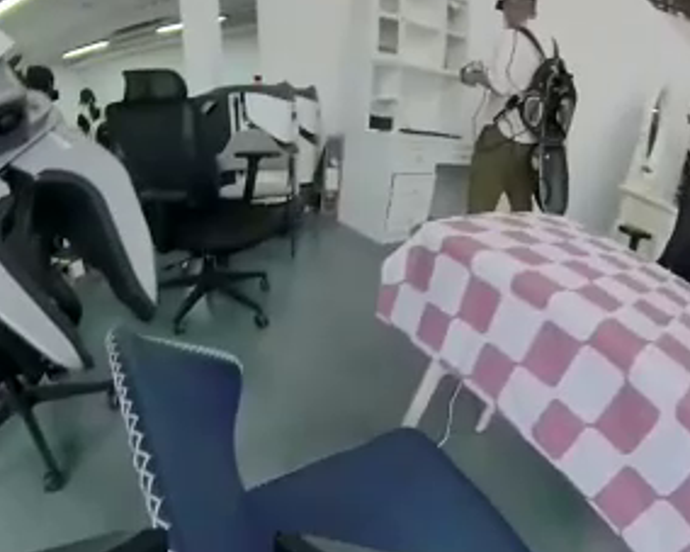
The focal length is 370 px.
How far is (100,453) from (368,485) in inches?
34.52

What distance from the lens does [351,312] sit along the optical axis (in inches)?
75.06

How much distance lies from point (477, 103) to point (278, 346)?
2811mm

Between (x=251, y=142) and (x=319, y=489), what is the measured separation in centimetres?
229.8

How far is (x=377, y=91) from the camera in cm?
278.3

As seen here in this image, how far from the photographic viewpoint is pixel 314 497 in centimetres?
51.7

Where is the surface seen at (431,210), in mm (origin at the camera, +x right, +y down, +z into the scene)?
(728, -552, 3278)

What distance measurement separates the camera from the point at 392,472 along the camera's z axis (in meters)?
0.588

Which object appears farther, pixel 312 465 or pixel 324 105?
pixel 324 105

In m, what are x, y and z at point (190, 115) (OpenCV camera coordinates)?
(-0.690, -0.810, 1.663)

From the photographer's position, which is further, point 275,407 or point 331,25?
point 331,25

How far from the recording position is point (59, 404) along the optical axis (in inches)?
39.27

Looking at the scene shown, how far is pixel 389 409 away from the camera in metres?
1.324

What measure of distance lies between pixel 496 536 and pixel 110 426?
114.1 cm

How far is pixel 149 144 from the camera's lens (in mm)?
1497

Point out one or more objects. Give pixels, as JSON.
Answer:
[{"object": "backrest", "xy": [185, 460]}]

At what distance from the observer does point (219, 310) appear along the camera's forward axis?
1.738 metres

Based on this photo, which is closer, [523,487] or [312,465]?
[312,465]
